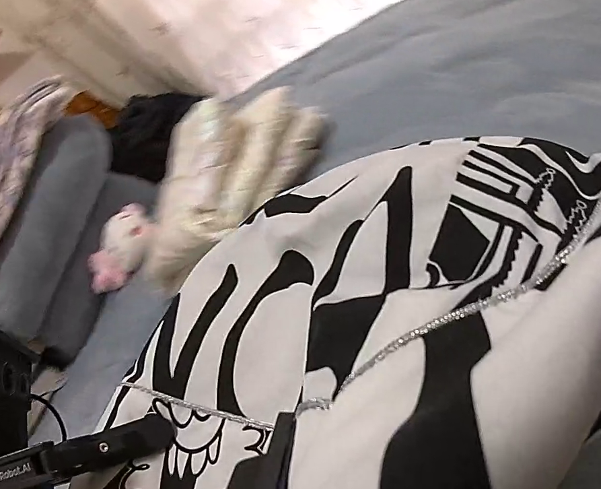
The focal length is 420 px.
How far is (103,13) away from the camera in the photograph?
1277mm

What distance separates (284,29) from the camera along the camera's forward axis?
126.8cm

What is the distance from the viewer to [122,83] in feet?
5.204

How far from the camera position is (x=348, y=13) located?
1175 millimetres

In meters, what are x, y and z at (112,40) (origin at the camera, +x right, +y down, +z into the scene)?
(-0.764, -0.852, 1.397)

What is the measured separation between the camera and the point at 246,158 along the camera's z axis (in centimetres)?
58.2

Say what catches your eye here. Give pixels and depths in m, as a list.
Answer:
- grey sofa (51, 232): 0.916 m

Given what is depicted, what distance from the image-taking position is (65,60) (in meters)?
1.500

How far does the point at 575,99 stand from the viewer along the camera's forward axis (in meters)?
0.354

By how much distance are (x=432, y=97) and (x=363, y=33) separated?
0.599 meters

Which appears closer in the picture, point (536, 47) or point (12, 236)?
point (536, 47)

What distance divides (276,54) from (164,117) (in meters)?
0.462

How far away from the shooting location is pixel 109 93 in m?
1.621

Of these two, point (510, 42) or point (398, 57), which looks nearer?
point (510, 42)

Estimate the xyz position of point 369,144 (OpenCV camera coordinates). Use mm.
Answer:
(93, -142, 564)

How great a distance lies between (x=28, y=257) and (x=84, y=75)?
109.5cm

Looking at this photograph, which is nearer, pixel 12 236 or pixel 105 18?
pixel 12 236

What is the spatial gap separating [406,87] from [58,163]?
34.23 inches
